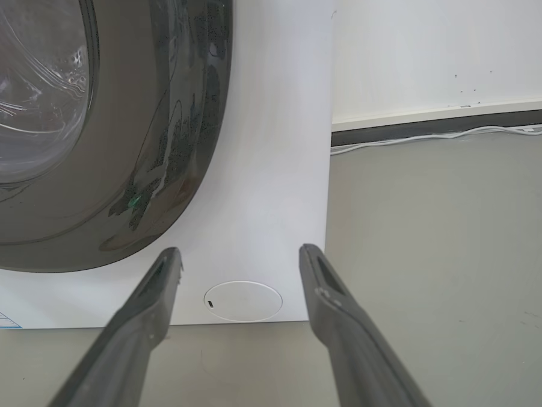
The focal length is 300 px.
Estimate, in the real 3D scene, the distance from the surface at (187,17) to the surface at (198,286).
290 mm
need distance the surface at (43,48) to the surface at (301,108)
202 mm
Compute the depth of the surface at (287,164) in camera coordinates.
229 mm
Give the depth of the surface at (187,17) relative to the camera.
122 mm
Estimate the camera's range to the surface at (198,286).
343 mm
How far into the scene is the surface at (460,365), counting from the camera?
389 mm
